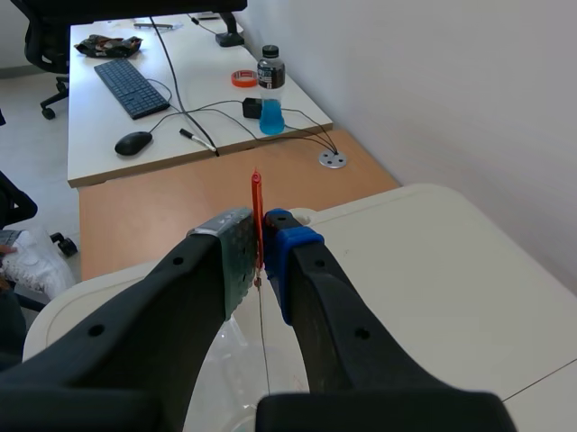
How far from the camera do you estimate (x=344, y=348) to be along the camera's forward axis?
6.2 centimetres

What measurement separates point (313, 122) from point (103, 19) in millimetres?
723

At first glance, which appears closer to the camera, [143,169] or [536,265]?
[536,265]

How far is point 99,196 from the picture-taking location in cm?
79.0

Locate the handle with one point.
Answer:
(256, 211)

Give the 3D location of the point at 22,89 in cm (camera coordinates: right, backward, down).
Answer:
(-196.3, -252.3, -90.4)

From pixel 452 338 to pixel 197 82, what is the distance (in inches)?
42.98

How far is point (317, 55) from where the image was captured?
102.9 centimetres

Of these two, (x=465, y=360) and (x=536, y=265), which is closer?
(x=465, y=360)

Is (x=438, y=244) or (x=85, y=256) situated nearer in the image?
(x=438, y=244)

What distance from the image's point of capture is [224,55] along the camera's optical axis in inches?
51.94

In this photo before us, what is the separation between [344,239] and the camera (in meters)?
0.439

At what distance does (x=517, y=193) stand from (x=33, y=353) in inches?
27.15

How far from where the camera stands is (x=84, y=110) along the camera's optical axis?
3.380 ft

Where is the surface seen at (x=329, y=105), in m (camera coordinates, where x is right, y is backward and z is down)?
(0.108, -1.054, -0.324)

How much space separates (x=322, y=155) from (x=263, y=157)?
0.498ft

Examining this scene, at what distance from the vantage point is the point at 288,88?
3.762ft

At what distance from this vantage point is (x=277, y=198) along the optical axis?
0.802 m
